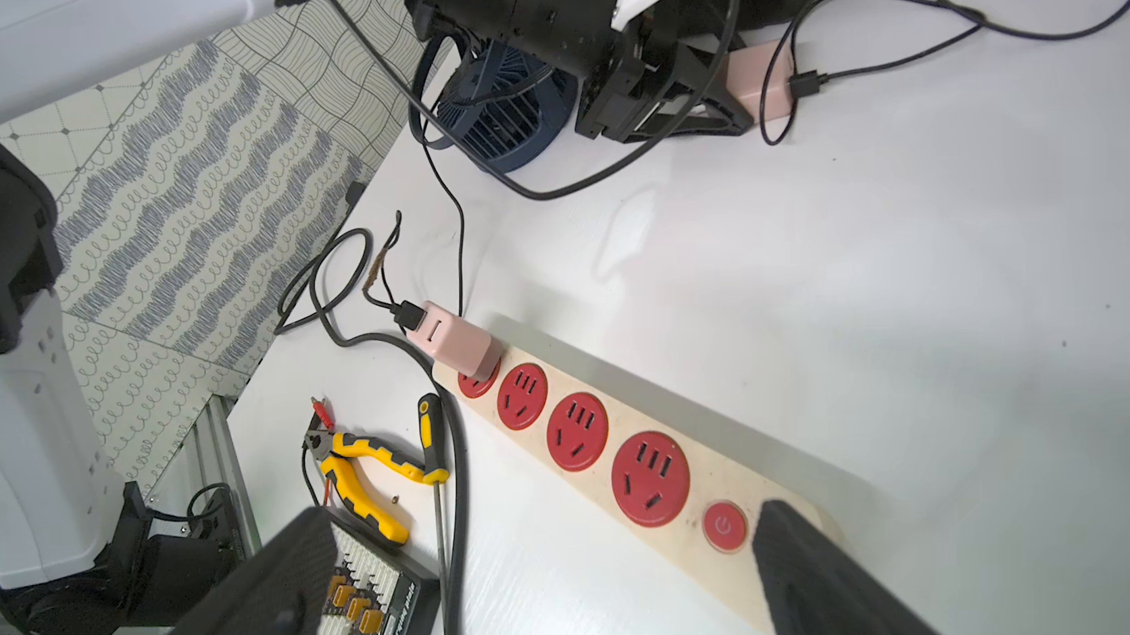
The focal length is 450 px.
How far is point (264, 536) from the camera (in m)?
0.421
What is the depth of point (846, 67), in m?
0.273
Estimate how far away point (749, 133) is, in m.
0.293
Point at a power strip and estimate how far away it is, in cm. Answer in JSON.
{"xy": [675, 490], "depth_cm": 19.4}
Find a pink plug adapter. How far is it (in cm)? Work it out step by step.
Position in the image: (459, 343)
Opposite edges: (419, 323), (496, 364)
Span in pixels = √((496 - 419)² + (364 - 323)²) = 87 px
True span ≈ 5.2 cm
Depth = focal length × true span / span in pixels = 450 × 5.2 / 87 = 26.9 cm
